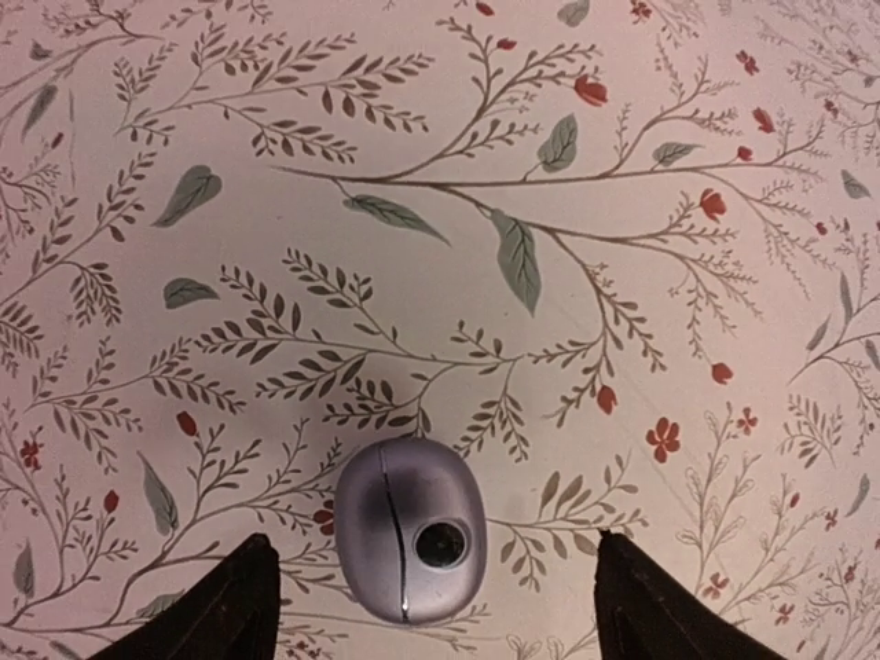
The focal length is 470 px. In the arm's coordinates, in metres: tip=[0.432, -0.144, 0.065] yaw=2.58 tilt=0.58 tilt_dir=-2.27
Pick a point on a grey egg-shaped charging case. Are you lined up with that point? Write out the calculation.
Grey egg-shaped charging case: pixel (410, 519)
Spot straight below the gripper: (426, 515)
Error right in the image ≈ -0.004 m
Error up in the image ≈ 0.000 m
Image right, in the arm's axes = (cos(yaw), sin(yaw)) = (cos(2.58), sin(2.58)) = (-0.846, 0.533)
Image up, in the arm's axes = (-sin(yaw), cos(yaw)) = (-0.533, -0.846)
Move = error right · image right + error up · image up = -0.004 · (-0.846, 0.533) + 0.000 · (-0.533, -0.846) = (0.003, -0.002) m
Target = tip + move = (0.432, -0.144) + (0.003, -0.002) = (0.435, -0.146) m
Distance to move = √(0.003² + (-0.002)²) = 0.004 m
Lined up (within 0.02 m)? 0.004 < 0.02, so yes
